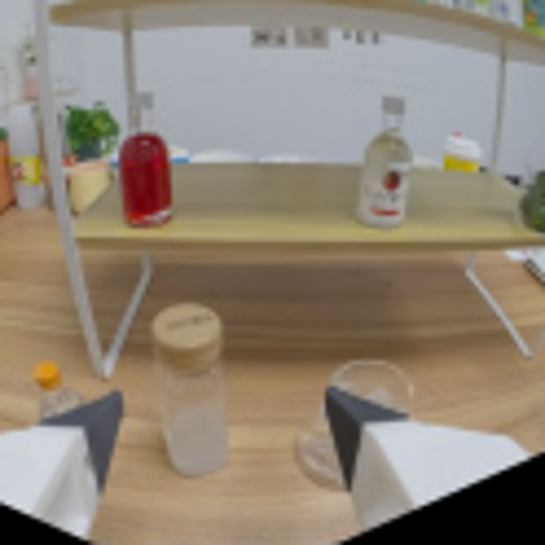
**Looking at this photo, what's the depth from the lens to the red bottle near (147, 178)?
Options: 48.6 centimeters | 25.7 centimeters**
25.7 centimeters

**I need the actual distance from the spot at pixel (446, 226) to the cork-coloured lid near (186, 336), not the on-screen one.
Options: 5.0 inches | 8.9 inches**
8.9 inches

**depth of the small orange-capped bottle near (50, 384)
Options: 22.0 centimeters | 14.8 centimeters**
22.0 centimeters

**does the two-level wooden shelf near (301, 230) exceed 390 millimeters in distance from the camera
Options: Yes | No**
No

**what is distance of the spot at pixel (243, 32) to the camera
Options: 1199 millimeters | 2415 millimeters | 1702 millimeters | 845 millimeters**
1702 millimeters

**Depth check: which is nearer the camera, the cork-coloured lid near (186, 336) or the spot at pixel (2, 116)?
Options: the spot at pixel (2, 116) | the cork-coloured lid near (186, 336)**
the cork-coloured lid near (186, 336)

